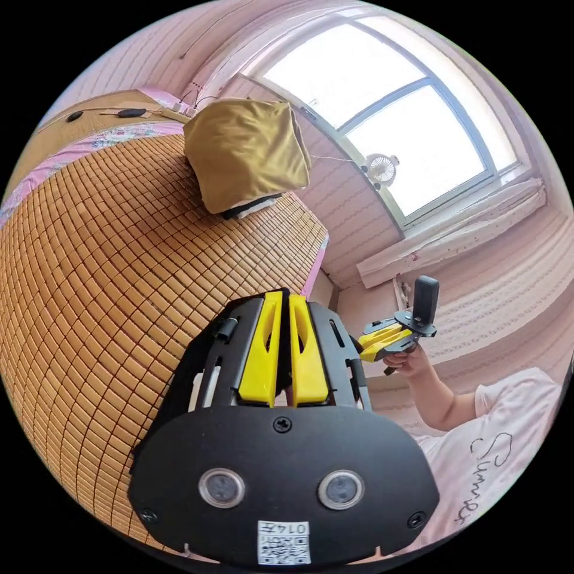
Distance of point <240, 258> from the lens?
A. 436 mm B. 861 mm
A
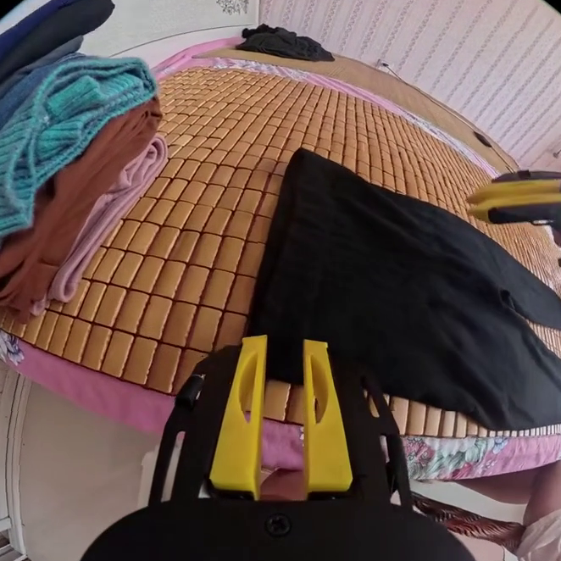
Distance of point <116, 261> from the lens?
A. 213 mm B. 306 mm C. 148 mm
A
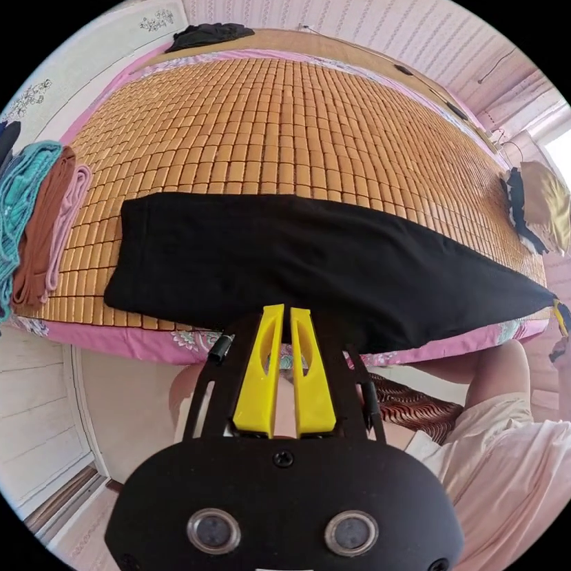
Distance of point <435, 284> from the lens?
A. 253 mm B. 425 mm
A
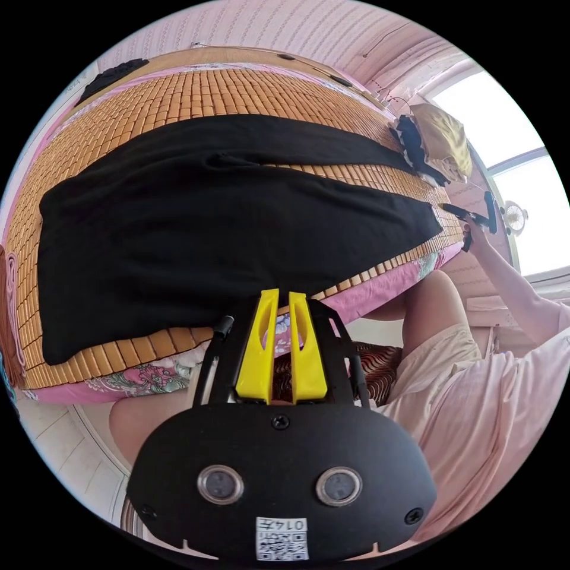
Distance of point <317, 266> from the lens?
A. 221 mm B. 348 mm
A
